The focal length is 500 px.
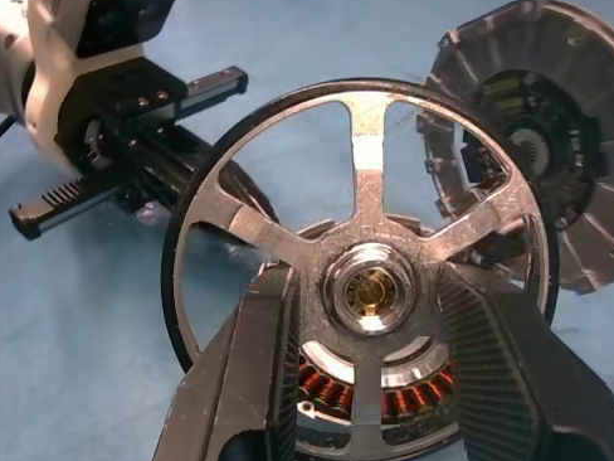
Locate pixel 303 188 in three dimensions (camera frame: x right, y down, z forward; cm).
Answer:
(-0.2, -2.3, 27.2)

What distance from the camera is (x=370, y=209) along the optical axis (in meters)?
0.097

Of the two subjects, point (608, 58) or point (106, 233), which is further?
point (106, 233)

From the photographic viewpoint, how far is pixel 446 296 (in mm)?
91

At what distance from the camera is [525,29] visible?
0.425ft

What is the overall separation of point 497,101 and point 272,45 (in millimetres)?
288

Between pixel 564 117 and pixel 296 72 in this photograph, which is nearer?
pixel 564 117

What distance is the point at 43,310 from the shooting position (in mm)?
220

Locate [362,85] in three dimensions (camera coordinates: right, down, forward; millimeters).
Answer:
(10, -27, 92)

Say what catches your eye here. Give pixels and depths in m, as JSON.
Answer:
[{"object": "spoked rotor", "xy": [360, 267], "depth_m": 0.097}]

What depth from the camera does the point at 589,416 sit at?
6.0cm

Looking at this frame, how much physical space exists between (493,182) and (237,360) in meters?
0.066

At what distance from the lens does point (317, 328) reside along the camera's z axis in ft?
0.327

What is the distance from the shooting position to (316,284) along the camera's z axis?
3.87 inches

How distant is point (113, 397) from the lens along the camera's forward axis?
0.190 meters

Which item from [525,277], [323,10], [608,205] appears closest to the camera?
[525,277]

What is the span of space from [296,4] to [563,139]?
0.378 m

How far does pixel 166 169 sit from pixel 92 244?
0.080 metres
